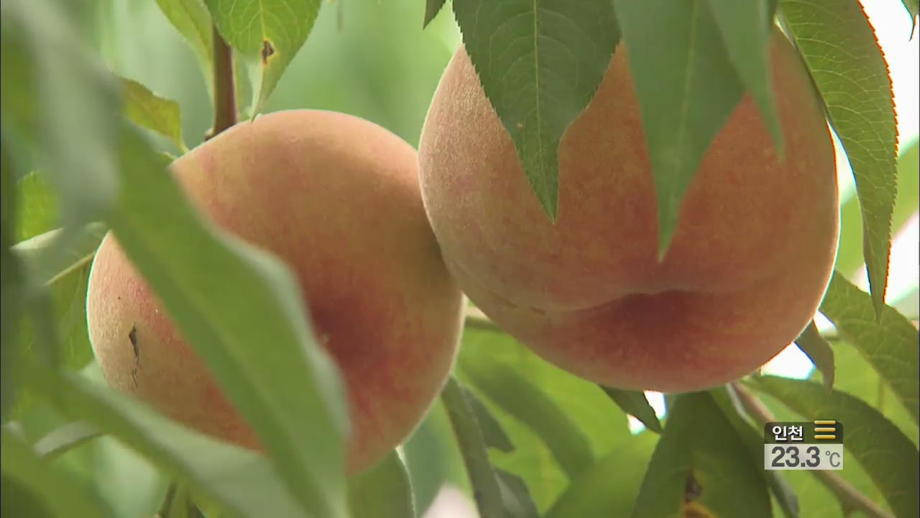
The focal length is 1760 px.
Checking: how far is the ripe peach at pixel (614, 234) from the sunlit leaf at pixel (154, 111)?
~130 millimeters
Not the length, the width: how wide is the ripe peach at pixel (614, 234)?
~75 millimeters
What's the minimum gripper opening that fits around the twig at pixel (223, 85)?
~5 millimeters
So how far is the green leaf at pixel (60, 293) from the serrated leaf at pixel (532, 412)?
~128 millimeters
